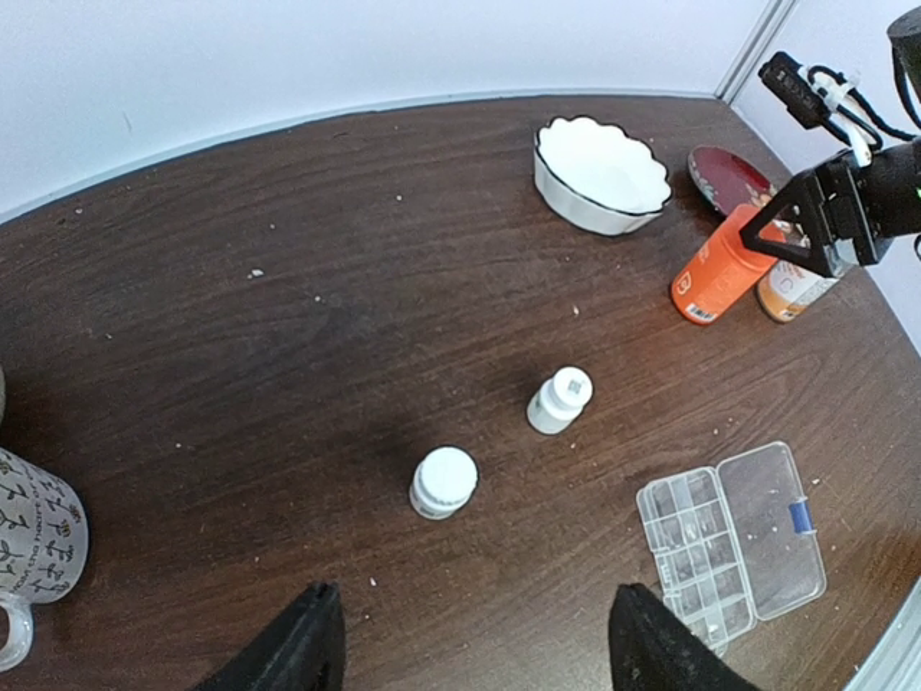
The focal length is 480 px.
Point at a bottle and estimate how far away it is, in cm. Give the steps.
Location: (564, 395)
Edge pixels: (543, 385), (575, 416)
Size in pixels = sqrt((575 - 543)^2 + (416 - 385)^2) = 45 px
True size: about 2.9 cm
Distance from the camera = focal length * true size / size in pixels = 480 * 2.9 / 45 = 30.9 cm
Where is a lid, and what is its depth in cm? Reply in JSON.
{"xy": [766, 497], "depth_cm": 33.7}
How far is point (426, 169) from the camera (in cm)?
42.5
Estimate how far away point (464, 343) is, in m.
0.348
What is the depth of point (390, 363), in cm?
32.9
